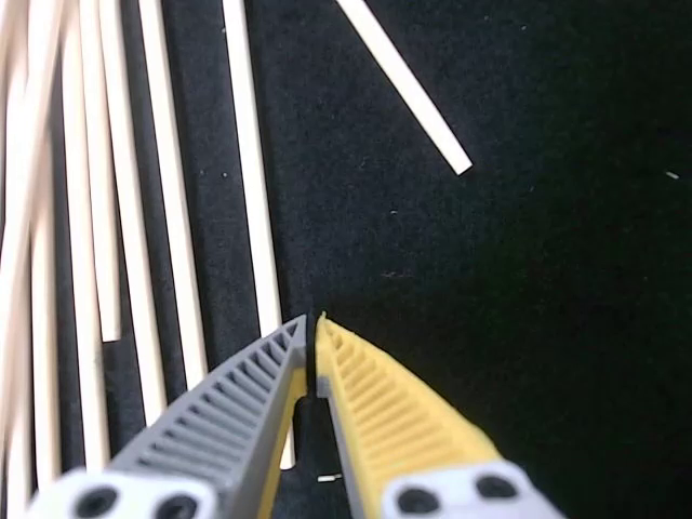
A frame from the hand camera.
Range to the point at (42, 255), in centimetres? 14.8 cm
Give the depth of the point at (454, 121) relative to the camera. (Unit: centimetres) 14.1 cm
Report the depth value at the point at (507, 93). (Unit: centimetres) 14.0 cm
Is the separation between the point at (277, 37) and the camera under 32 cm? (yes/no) yes
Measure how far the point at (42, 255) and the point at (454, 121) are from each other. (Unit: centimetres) 12.8 cm
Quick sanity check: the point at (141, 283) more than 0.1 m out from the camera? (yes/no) yes
